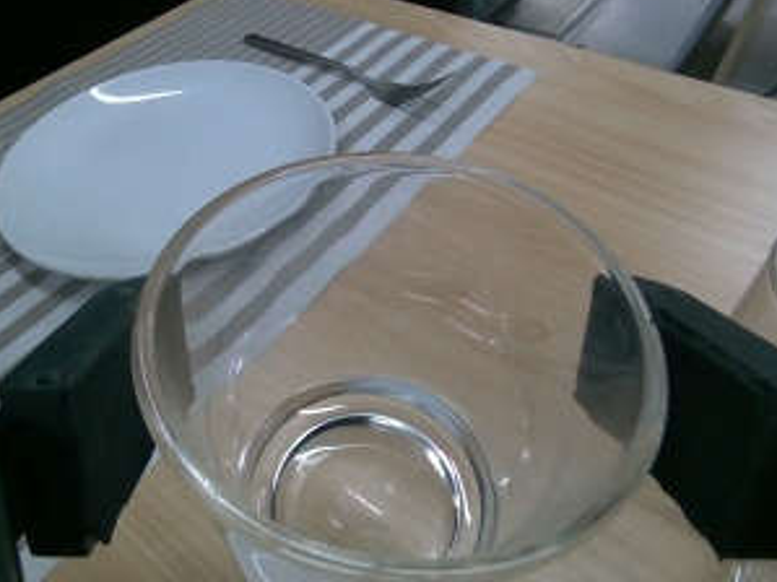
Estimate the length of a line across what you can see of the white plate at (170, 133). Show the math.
Real span ≈ 19.8 cm
Opposite edges: (13, 247), (281, 73)
Apparent span = √((281 − 13)² + (247 − 73)²) = 320 px
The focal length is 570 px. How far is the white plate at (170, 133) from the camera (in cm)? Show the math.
Depth = focal length × real span ÷ apparent span = 570 × 19.8 ÷ 320 = 35.3 cm
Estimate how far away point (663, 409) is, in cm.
7.4
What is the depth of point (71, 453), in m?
0.066
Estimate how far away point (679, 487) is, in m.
0.079
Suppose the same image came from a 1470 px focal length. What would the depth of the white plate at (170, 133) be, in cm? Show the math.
Depth = focal length × real span ÷ apparent span = 1470 × 19.8 ÷ 320 = 91.0 cm
